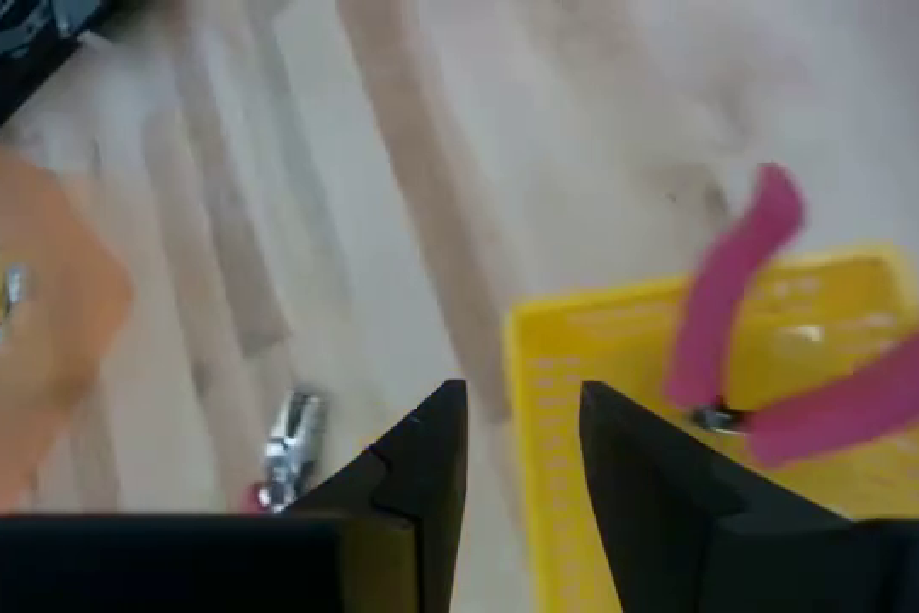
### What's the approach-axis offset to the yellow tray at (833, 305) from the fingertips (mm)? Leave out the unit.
75

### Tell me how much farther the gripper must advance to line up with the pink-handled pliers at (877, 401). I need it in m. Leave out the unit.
0.023

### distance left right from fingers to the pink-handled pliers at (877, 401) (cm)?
right: 8.9

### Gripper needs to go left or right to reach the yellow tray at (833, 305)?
right

